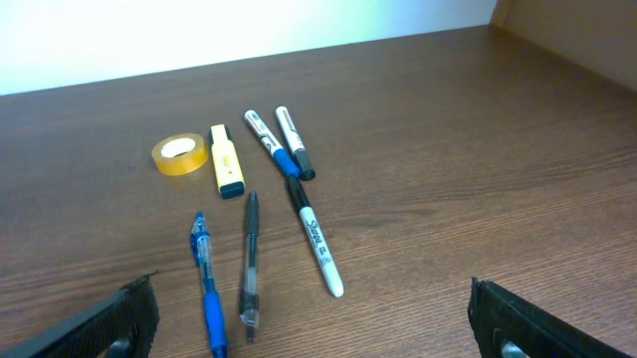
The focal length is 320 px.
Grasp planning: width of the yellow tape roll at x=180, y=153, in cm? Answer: 5.4 cm
